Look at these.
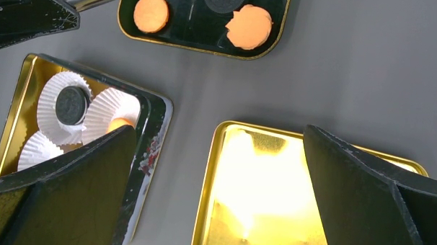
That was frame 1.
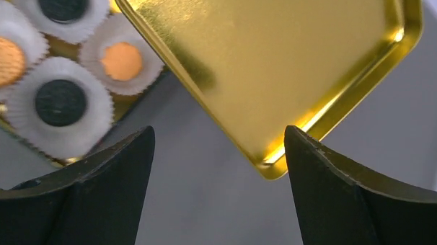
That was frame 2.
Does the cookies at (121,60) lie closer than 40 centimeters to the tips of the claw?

Yes

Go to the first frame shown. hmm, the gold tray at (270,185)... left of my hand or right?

Right

